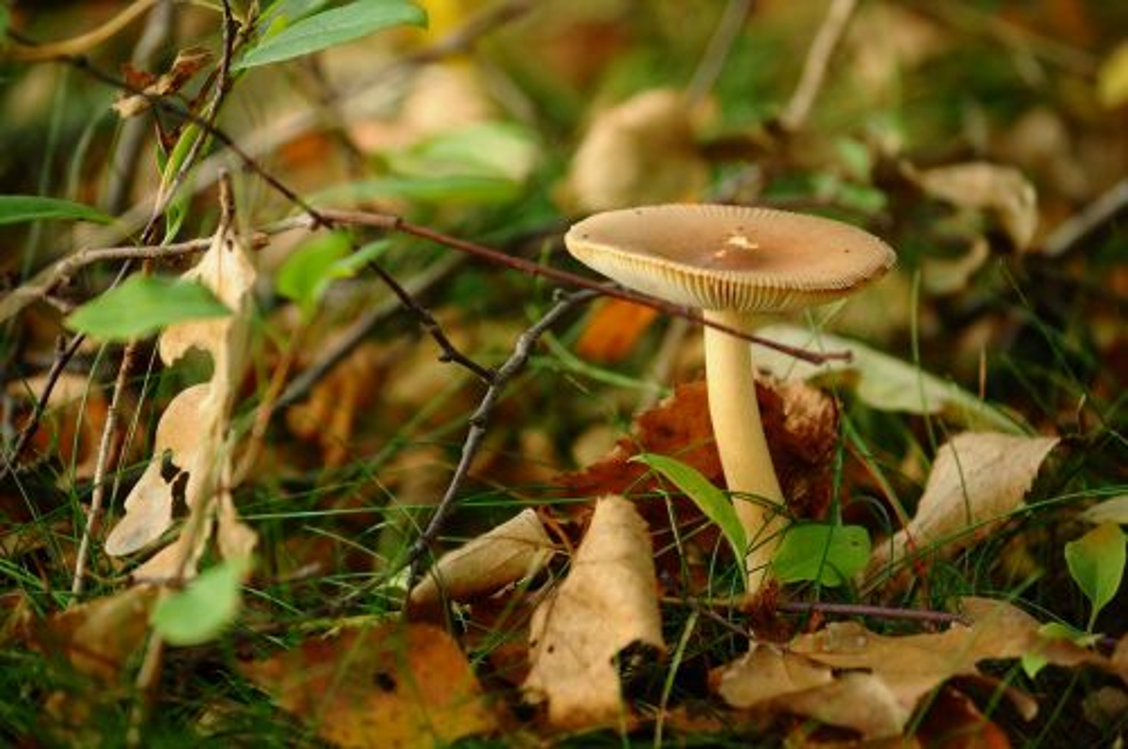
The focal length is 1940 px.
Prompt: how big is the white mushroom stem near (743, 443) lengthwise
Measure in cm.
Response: 6.5 centimetres

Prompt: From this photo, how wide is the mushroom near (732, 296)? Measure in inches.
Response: 2.7 inches

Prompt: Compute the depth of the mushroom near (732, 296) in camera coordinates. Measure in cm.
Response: 43.6 centimetres

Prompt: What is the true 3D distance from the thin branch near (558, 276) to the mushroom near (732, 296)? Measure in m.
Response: 0.047 metres

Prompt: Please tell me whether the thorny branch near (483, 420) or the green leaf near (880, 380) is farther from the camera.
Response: the green leaf

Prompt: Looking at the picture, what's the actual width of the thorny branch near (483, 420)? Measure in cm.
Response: 0.4 centimetres

